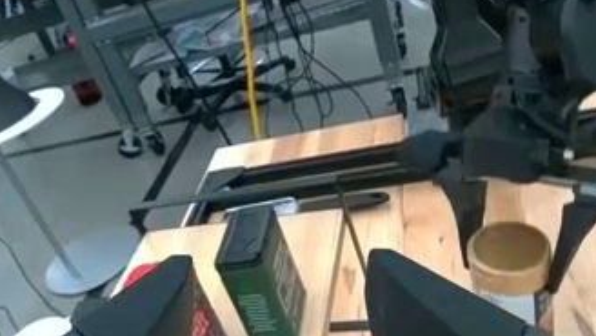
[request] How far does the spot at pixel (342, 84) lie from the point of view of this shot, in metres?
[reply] 2.86 m
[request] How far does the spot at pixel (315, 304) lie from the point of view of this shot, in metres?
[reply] 0.43 m
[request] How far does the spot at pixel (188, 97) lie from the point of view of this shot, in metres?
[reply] 3.20 m
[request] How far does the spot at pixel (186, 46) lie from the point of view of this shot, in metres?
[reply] 2.65 m
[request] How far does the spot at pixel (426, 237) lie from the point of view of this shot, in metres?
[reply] 0.68 m
